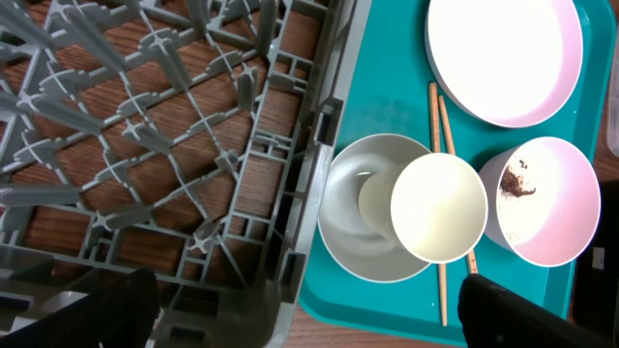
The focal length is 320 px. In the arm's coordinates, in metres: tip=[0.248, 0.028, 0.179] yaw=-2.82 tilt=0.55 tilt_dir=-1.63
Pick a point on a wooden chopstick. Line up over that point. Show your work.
Wooden chopstick: pixel (474, 261)
Going straight down, the gripper lands at: (263, 224)
Gap right in the image ~ 0.213 m
Gap up in the image ~ -0.041 m
Image right, in the arm's axes = (cos(yaw), sin(yaw)) = (cos(-2.82), sin(-2.82)) = (-0.949, -0.316)
Image up, in the arm's axes = (-sin(yaw), cos(yaw)) = (0.316, -0.949)
Move = gap right * image right + gap up * image up = 0.213 * (-0.949, -0.316) + (-0.041) * (0.316, -0.949) = (-0.215, -0.028) m
New position = tip + move = (0.248, 0.028) + (-0.215, -0.028) = (0.033, 0.000) m
Length of the move = sqrt((-0.215)**2 + (-0.028)**2) = 0.217 m
Already lined up (within 0.02 m)? 0.217 >= 0.02, so no
